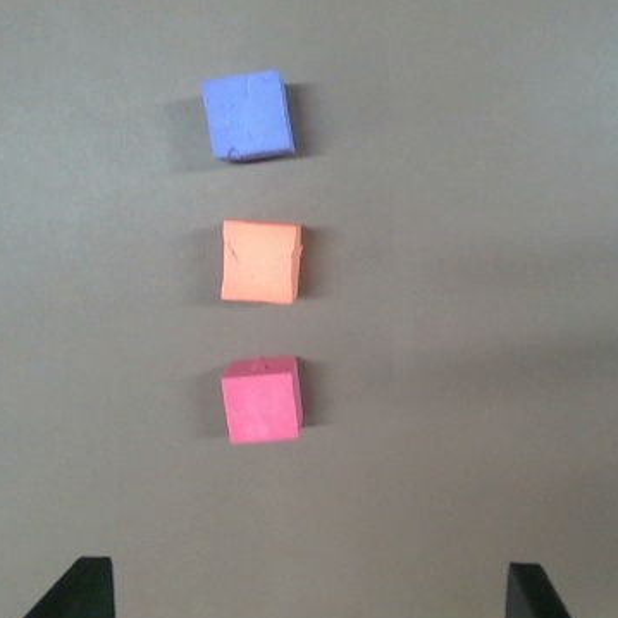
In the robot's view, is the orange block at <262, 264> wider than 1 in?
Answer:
yes
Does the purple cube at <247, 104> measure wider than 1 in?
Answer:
yes
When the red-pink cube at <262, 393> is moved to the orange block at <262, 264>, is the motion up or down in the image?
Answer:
up
